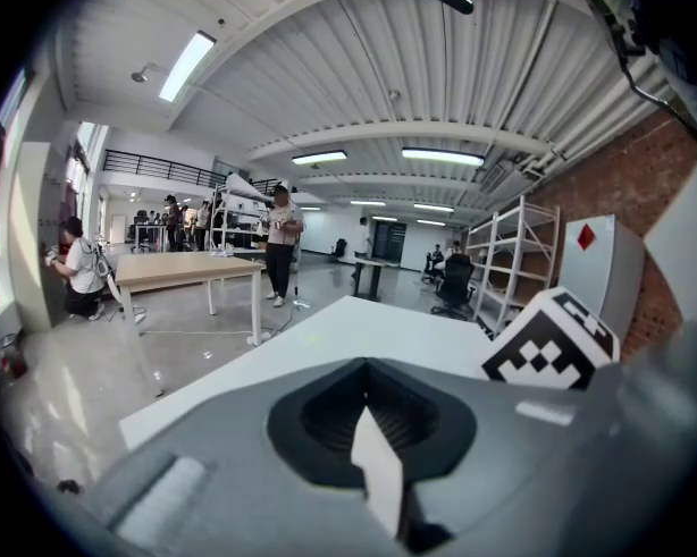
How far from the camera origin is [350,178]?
372.4 centimetres

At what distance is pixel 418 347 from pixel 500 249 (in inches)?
116.83

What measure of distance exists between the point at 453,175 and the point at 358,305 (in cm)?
360.7

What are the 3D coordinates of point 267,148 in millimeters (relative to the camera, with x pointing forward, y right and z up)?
(2585, -1564, 2464)

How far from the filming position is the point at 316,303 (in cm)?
238.7

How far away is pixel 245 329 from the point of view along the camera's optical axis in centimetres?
155.4

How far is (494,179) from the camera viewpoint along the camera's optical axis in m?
1.944

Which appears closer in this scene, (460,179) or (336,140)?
(336,140)

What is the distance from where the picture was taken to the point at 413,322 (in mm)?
583

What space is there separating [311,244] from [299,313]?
3.799 m

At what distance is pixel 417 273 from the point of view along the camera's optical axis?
480.6 centimetres

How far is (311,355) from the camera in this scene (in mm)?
355

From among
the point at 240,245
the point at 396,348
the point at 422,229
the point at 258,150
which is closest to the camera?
the point at 396,348

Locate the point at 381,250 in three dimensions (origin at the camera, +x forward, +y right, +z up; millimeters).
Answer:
(5056, 1017, 866)

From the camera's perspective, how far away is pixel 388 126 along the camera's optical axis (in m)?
1.710

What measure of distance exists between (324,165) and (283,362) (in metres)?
4.047

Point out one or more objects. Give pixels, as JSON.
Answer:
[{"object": "brick wall", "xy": [657, 157]}]

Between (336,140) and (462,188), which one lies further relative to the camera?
(462,188)
